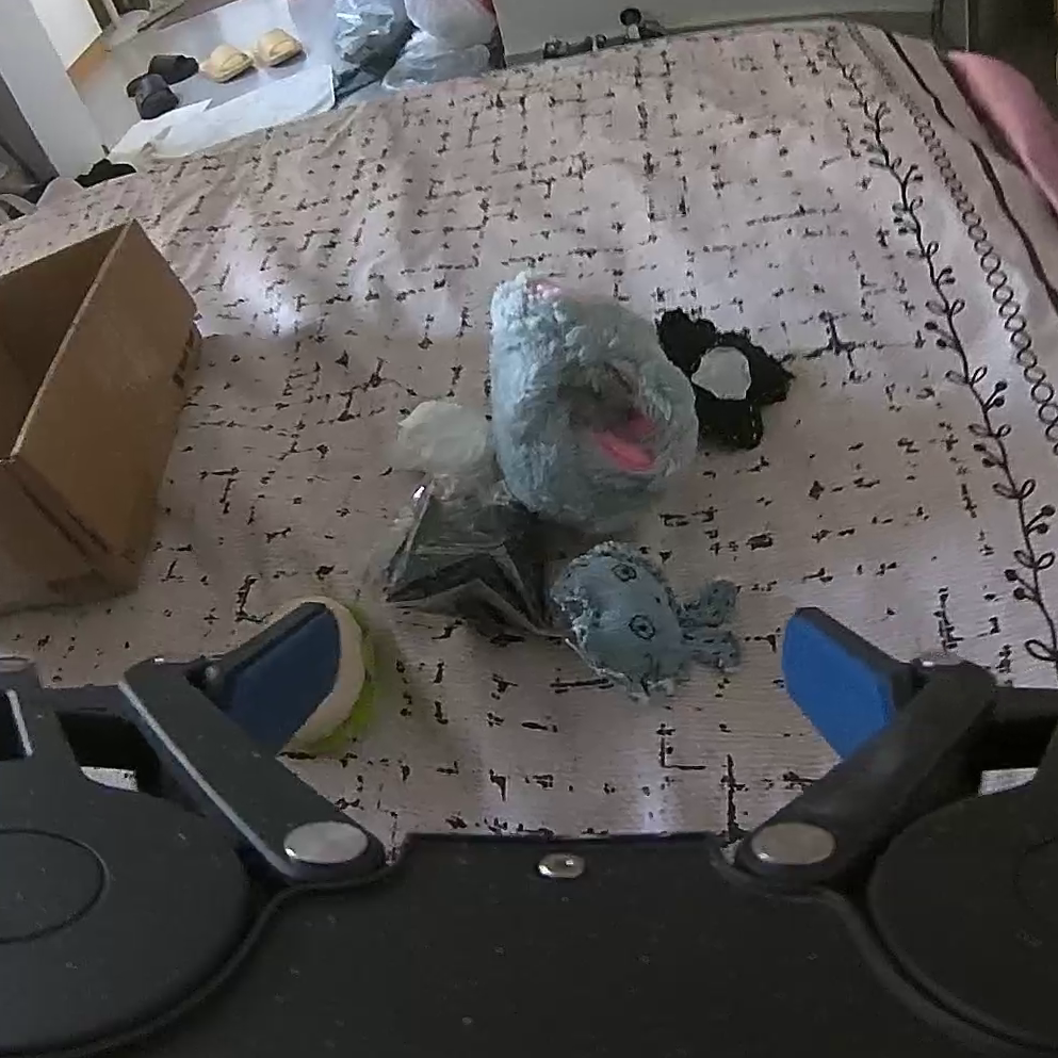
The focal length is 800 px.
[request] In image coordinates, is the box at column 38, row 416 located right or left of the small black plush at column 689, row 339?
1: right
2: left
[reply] 2
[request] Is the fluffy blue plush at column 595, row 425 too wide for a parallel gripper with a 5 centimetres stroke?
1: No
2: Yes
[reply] 2
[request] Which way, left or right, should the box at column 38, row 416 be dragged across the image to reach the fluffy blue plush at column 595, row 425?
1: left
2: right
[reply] 2
